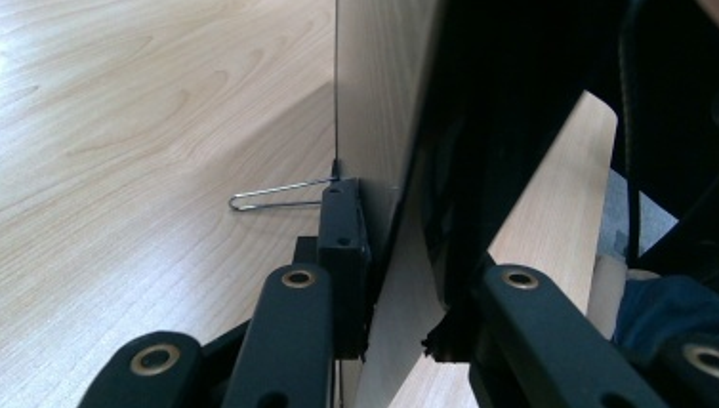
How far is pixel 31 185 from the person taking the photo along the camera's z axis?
22.8cm

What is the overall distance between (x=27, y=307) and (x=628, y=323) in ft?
1.371

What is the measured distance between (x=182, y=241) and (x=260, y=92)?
0.502 feet

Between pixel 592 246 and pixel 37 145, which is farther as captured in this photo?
pixel 592 246

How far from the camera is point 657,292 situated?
1.222 ft

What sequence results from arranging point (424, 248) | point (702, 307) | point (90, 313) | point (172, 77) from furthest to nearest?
point (702, 307) > point (172, 77) > point (90, 313) > point (424, 248)

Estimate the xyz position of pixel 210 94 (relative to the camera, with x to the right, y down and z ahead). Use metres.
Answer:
(-0.116, -0.086, 0.319)

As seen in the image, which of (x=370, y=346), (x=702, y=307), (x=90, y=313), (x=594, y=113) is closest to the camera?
(x=370, y=346)

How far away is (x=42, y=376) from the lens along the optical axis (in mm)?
182

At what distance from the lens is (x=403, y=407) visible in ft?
0.780

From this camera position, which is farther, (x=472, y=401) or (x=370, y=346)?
(x=472, y=401)

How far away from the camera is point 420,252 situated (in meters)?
0.070

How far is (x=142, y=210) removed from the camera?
9.65 inches

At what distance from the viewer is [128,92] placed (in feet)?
0.956

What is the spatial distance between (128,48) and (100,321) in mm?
219

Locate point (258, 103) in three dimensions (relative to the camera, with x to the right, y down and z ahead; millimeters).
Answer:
(-82, -81, 333)

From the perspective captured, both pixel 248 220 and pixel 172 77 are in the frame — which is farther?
pixel 172 77

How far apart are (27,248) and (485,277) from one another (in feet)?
0.784

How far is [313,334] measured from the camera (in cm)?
6.2

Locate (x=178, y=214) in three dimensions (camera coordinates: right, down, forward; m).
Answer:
(-0.113, 0.007, 0.252)

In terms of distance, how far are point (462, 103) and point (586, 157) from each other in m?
0.491

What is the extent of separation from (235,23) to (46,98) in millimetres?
178

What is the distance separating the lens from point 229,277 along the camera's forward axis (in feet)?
0.795
